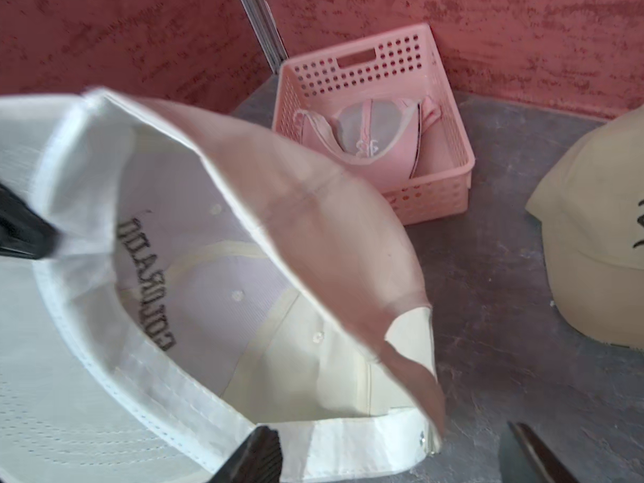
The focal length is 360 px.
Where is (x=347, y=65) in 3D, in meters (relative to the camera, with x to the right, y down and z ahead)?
(0.050, -0.285, 0.621)

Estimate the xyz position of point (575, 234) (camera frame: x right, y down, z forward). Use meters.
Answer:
(0.264, -0.008, 0.330)

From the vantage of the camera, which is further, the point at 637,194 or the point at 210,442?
the point at 637,194

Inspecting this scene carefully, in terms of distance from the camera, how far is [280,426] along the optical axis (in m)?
0.209

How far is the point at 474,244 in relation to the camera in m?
0.403

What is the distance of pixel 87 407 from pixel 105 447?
2.1 centimetres

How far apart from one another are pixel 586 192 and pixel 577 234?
4.1 centimetres

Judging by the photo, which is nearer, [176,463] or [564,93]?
[176,463]

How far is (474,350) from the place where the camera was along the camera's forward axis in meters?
0.337

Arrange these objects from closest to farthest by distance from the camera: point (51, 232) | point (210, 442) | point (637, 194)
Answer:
point (51, 232), point (210, 442), point (637, 194)

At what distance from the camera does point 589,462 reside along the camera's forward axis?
10.05 inches

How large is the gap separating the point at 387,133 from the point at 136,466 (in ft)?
1.540

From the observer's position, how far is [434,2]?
1.735 feet

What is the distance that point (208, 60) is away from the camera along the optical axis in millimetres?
777

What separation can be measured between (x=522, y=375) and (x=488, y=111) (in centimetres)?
38.2

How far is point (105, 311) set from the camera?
196 millimetres

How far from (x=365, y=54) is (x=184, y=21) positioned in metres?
0.356

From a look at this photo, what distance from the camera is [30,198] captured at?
0.163m

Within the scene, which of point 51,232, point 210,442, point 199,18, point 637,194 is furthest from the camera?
point 199,18

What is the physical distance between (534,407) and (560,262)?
0.143m

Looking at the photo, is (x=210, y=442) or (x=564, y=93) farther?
(x=564, y=93)

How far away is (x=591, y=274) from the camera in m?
0.313

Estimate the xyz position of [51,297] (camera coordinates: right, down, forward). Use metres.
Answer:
(-0.119, 0.024, 0.185)
